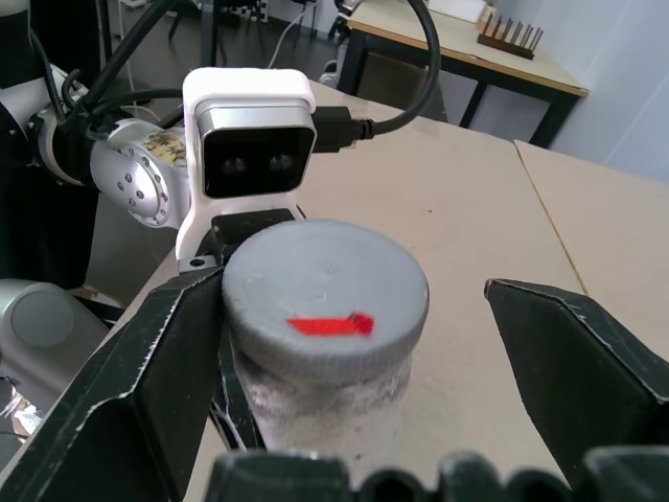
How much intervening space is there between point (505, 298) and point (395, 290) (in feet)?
0.08

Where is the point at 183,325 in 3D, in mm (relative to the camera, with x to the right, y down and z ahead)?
(-24, 13, 70)

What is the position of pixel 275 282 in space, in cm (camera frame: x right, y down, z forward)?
(-1.2, 0.8, 9.6)

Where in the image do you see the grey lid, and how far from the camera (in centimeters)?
[323, 293], 9.5 centimeters

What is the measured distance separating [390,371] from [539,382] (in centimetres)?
3.0

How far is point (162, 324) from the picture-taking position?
6.7cm

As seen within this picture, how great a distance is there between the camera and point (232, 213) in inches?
7.29

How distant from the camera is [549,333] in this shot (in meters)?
0.08

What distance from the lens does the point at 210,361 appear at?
0.08 meters

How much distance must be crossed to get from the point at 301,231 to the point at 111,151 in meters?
0.19

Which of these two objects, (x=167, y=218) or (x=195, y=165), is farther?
(x=167, y=218)

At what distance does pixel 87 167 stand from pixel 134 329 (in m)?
0.24

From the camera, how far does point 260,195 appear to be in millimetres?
180

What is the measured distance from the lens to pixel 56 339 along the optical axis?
407 millimetres

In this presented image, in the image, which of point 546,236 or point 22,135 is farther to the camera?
point 546,236

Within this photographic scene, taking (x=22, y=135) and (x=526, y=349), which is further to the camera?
(x=22, y=135)

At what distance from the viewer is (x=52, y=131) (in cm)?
27.3

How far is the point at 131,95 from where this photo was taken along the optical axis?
25.9 centimetres
